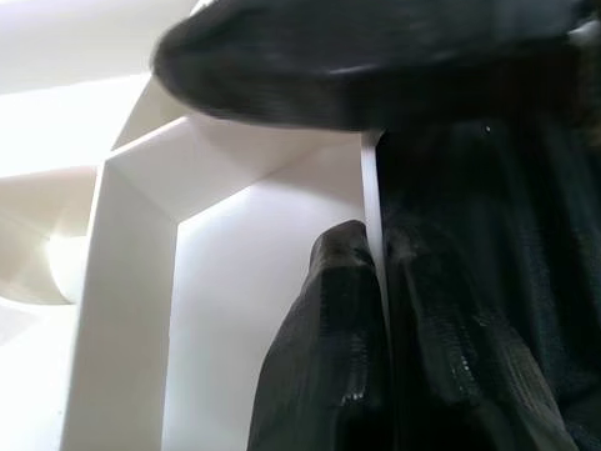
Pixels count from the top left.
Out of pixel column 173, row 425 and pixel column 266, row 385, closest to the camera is pixel column 266, row 385.
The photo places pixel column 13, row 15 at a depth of 15.0 cm.
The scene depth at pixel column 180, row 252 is 14.2 cm.
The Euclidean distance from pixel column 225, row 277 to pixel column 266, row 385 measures 6.9 cm.
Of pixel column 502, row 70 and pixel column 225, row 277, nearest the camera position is pixel column 502, row 70.
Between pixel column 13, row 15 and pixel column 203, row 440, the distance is 12.9 cm.
